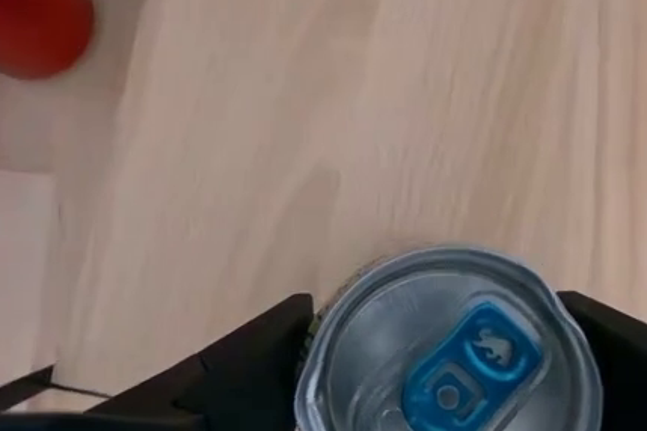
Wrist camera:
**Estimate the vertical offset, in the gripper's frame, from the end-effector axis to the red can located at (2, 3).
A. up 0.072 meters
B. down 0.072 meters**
A.

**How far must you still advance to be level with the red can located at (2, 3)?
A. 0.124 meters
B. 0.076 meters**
A.

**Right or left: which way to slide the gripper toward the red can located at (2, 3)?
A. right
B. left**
B.

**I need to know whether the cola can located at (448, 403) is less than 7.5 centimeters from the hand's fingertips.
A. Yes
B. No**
A.

